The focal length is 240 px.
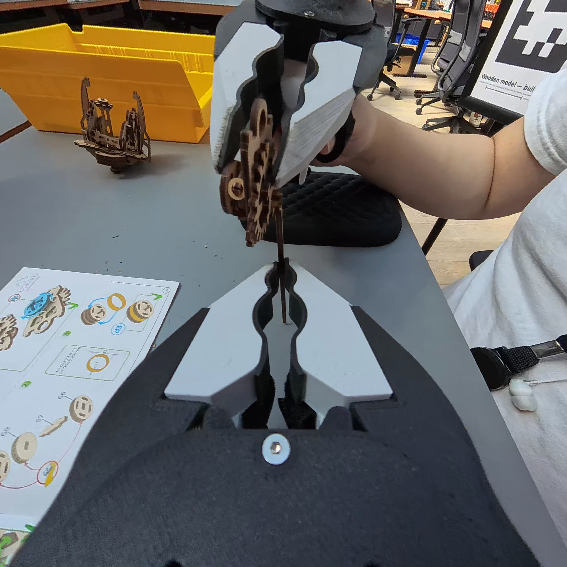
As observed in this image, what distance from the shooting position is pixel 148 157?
1.110 feet

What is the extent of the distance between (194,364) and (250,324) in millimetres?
23

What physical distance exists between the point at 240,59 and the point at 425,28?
466.6cm

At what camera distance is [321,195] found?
0.282 meters

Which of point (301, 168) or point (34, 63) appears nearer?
point (301, 168)

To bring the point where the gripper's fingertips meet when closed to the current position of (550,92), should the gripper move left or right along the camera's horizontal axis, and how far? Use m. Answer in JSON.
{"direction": "right", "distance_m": 0.252}

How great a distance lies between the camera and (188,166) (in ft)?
1.129

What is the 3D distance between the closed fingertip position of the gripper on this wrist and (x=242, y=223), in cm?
13.1

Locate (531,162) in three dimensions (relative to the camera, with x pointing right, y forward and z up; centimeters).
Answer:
(25.8, 24.8, 12.6)

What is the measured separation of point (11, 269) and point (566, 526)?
0.458 m

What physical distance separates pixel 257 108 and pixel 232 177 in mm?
28

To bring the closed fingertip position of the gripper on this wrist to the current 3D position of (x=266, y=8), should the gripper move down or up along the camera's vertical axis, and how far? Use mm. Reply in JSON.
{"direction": "up", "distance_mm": 142}

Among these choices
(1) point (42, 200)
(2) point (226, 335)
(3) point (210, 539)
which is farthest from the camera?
(1) point (42, 200)

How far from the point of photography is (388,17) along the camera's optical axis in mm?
2634

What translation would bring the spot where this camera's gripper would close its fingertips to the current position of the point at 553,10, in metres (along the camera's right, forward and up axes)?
(0.495, 0.283, 0.485)

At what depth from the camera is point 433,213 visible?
30.7 centimetres

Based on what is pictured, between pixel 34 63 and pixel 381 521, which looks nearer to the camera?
pixel 381 521

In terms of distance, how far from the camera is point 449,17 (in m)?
2.523

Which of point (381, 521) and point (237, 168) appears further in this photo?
point (237, 168)

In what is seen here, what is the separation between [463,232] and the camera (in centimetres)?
145.1

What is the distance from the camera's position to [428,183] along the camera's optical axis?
0.272 metres

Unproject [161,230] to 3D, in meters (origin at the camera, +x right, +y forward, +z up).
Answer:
(-0.131, 0.257, 0.057)

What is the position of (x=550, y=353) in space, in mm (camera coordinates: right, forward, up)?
(179, 160, -47)

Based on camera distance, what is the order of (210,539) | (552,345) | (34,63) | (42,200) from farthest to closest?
(34,63) → (42,200) → (552,345) → (210,539)

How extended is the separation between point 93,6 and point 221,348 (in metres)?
3.521

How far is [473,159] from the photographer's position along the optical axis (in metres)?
0.266

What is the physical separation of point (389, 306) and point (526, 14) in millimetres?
723
